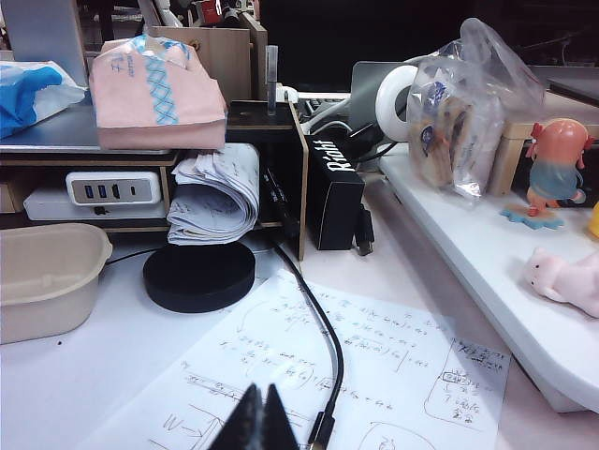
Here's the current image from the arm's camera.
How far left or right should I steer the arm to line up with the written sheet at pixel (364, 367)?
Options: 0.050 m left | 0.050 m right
0.050 m right
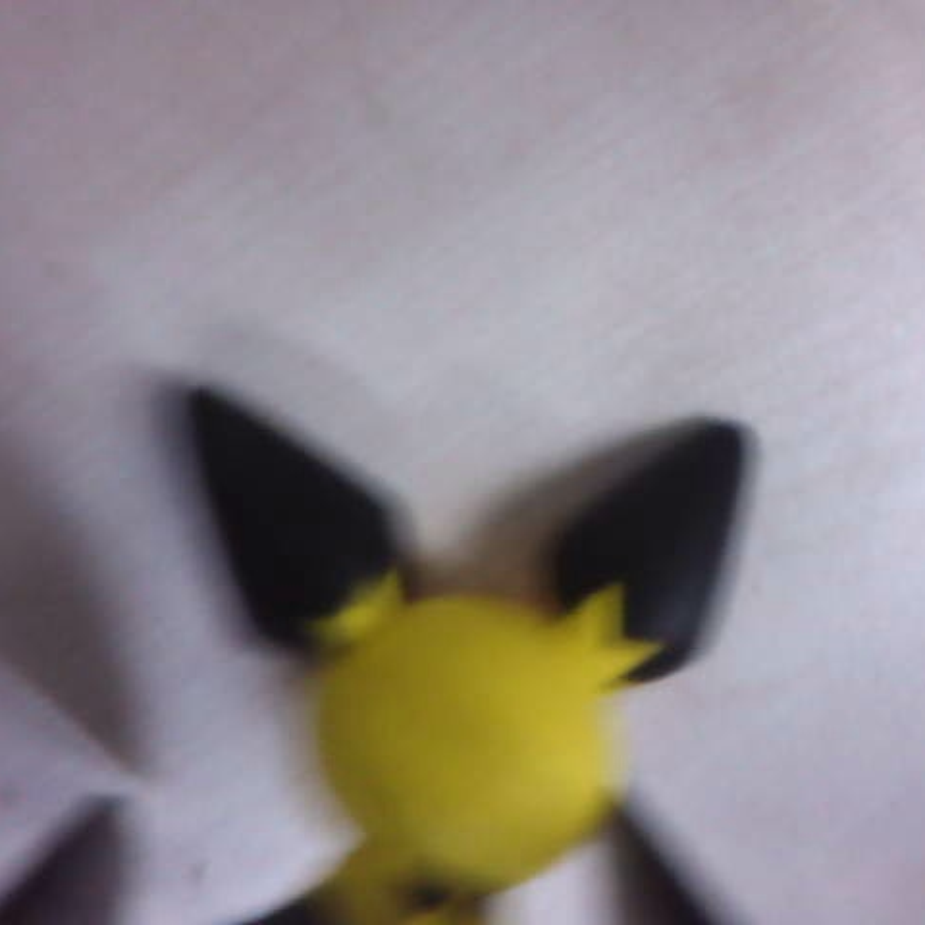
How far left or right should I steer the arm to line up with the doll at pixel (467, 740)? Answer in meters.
0.011 m right
